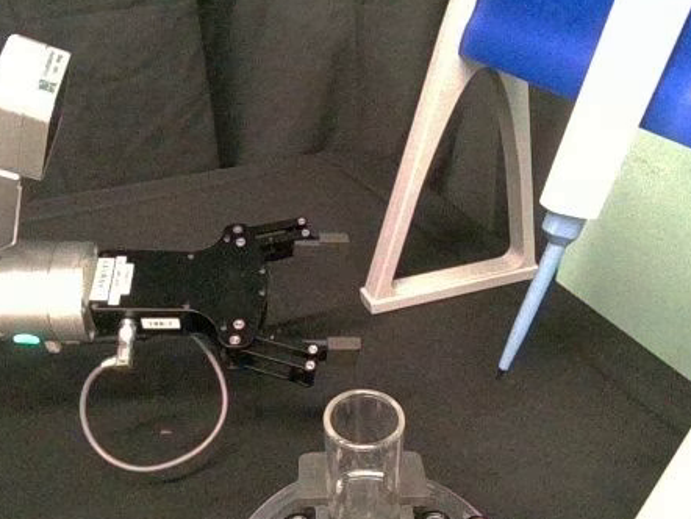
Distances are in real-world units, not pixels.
How far does pixel [458, 343] sit from pixel [674, 252]?

~44.0 centimetres.

Need the farther of pixel [38, 416] and pixel [261, 210] from the camera.

Pixel [261, 210].

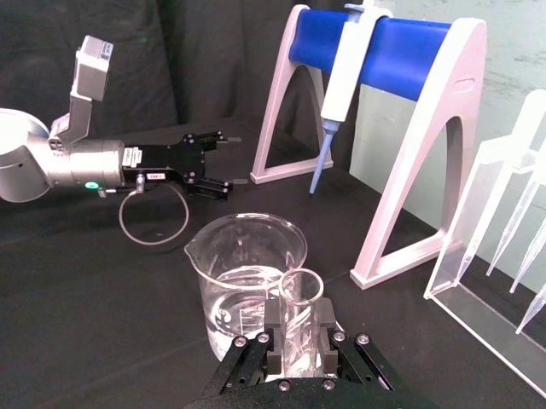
How far does pixel [84, 394] sit from pixel [148, 388]?

~5.3 centimetres.

Need the farther of pixel [500, 218] and pixel [84, 394] from the camera.

Pixel [500, 218].

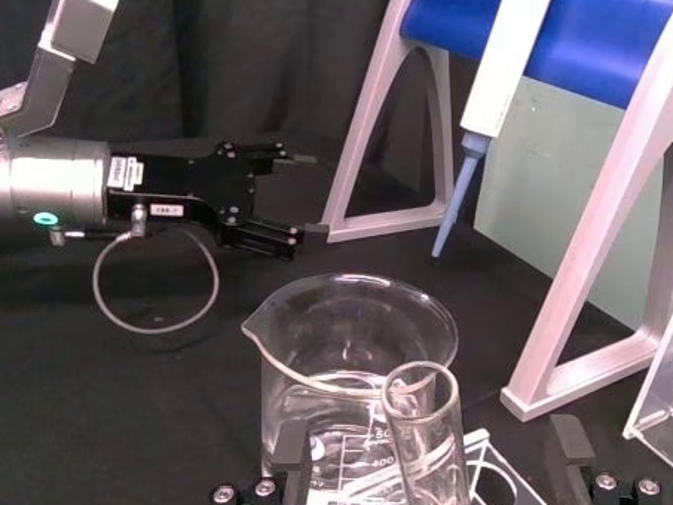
How far does pixel [498, 486] sit from pixel [339, 2]?

~69.5 centimetres.

Need the farther of pixel [635, 11] and pixel [28, 369] from the camera.

Pixel [28, 369].

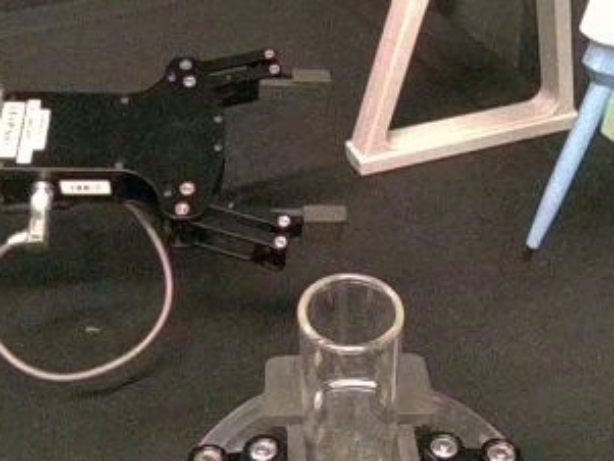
How far does pixel [92, 78] sit from pixel [559, 90]?

~34.6 centimetres.

Need the farther of pixel [64, 335] and pixel [80, 219] from the camera.

Pixel [80, 219].

